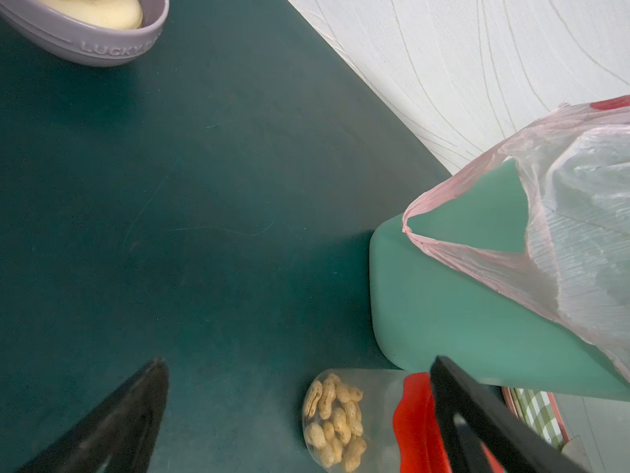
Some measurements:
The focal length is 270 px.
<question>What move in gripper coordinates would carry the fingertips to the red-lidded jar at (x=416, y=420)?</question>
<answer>Right 0.068 meters, down 0.078 meters, forward 0.029 meters</answer>
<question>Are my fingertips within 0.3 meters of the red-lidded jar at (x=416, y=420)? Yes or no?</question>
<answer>Yes</answer>
